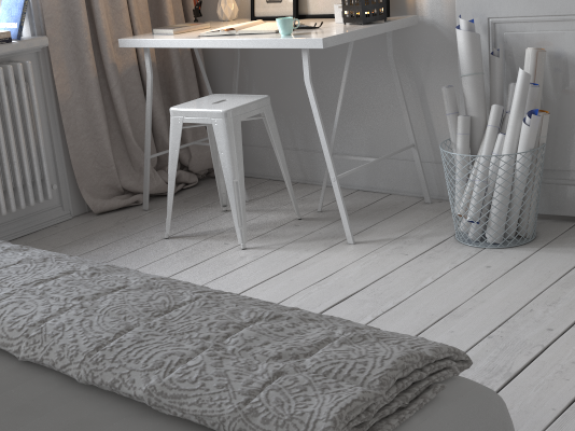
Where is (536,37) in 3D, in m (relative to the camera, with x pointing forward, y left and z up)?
(3.47, -0.90, 0.65)

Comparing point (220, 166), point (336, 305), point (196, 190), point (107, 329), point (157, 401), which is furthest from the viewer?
point (196, 190)

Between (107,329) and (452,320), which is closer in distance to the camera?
(107,329)

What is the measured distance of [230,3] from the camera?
435 centimetres

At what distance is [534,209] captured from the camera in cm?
342

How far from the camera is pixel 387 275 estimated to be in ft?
10.7

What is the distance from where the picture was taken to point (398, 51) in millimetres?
3981

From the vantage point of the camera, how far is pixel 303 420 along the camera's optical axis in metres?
1.16

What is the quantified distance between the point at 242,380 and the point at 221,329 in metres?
0.17

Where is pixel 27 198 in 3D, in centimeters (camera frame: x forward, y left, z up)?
(399, 109, 7)

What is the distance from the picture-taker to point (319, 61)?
4.25 m

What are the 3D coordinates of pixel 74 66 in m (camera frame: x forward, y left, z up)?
(4.12, 0.93, 0.65)

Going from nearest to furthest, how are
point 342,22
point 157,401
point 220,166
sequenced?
point 157,401
point 342,22
point 220,166

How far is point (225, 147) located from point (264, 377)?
2.39 m

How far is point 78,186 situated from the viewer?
14.1ft

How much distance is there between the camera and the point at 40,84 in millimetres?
4102

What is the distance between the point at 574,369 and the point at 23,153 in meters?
2.41

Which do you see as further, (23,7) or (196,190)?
(196,190)

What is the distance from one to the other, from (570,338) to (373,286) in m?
0.72

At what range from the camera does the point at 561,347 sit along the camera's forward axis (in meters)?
2.62

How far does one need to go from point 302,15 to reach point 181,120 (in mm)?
805

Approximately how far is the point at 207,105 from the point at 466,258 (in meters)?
1.16
